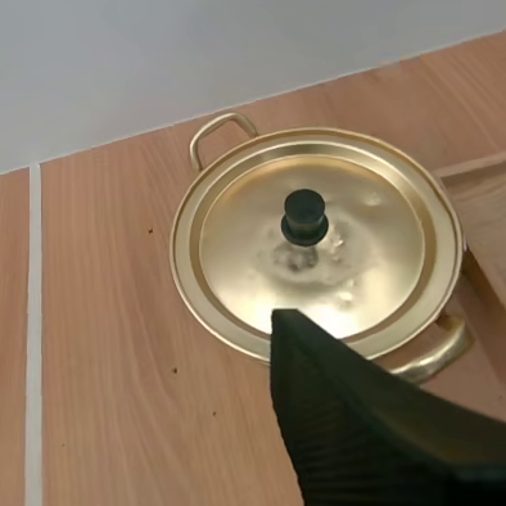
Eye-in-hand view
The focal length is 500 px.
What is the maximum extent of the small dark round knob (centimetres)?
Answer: 3.4
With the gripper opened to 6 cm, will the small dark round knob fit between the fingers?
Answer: Yep
